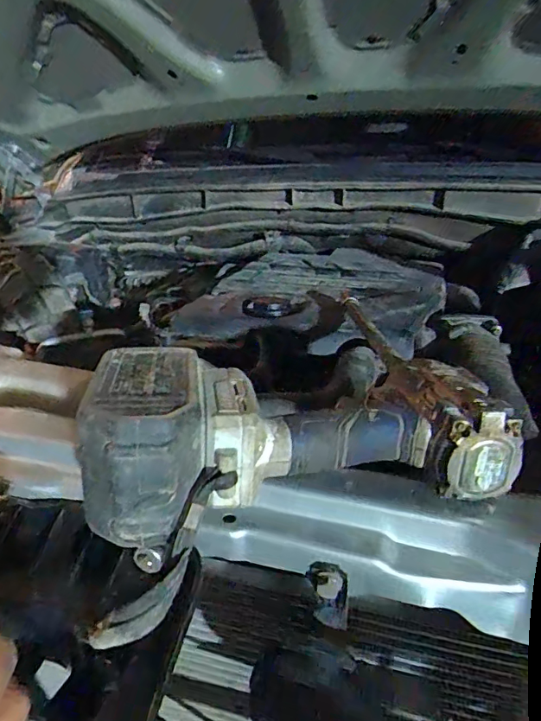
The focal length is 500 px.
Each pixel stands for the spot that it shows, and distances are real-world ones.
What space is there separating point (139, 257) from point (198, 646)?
3.149 ft

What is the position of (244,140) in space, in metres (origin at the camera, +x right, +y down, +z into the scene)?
(-0.057, -0.479, 1.082)

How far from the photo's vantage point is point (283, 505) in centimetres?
32.1

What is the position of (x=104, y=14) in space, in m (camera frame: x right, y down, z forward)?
(-0.267, -0.556, 0.797)

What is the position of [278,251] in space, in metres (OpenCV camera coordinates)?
(0.017, -0.224, 1.018)

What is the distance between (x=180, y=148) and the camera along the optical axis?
3.938 ft

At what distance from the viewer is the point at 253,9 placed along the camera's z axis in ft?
2.497

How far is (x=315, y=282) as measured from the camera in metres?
0.783

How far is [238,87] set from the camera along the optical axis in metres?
0.876

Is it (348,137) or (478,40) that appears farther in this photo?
(348,137)

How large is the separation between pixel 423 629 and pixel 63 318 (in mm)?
592

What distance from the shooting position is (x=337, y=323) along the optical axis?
2.014ft

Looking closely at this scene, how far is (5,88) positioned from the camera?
95.3 cm

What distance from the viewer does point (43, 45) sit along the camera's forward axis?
84.8cm

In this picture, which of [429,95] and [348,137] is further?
[348,137]

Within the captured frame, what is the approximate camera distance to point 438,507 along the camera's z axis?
0.306 meters

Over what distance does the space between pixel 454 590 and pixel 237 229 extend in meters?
0.864

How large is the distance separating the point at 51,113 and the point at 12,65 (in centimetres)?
10.4

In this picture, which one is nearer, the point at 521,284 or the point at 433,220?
the point at 521,284

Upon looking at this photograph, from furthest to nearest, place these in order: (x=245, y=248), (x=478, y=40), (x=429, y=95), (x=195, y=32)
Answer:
(x=245, y=248) > (x=195, y=32) > (x=429, y=95) > (x=478, y=40)

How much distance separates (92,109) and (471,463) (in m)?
0.981

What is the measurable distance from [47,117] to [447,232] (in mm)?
819

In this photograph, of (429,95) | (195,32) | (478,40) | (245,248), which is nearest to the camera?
(478,40)
